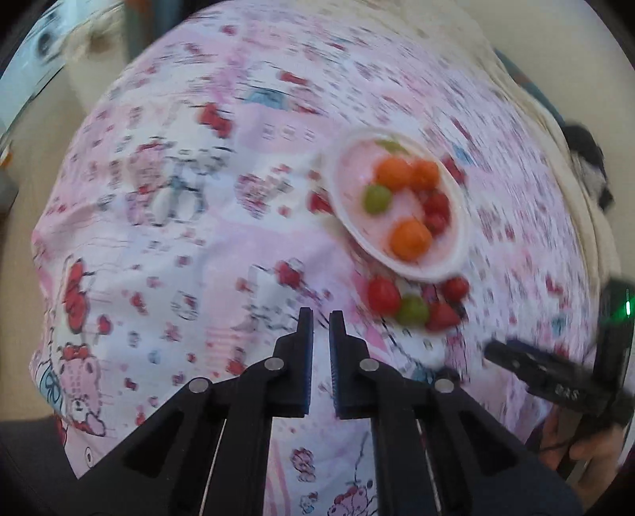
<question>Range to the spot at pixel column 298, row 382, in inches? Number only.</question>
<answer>2.8</answer>
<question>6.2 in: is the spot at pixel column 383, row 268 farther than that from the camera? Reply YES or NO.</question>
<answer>YES.</answer>
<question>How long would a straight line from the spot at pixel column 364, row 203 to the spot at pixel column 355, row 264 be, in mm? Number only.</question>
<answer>69</answer>
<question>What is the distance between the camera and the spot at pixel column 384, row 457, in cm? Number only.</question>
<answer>4.0</answer>
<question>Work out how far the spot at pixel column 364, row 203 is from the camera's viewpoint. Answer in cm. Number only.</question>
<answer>24.4</answer>
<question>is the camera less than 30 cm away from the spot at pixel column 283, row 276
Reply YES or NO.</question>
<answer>YES.</answer>
